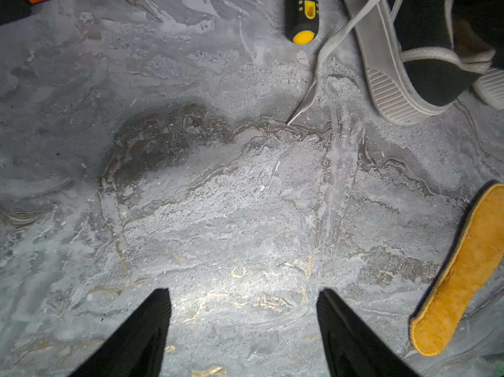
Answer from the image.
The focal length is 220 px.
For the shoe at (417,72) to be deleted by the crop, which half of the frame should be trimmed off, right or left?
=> Right.
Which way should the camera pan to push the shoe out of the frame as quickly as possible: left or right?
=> Left.
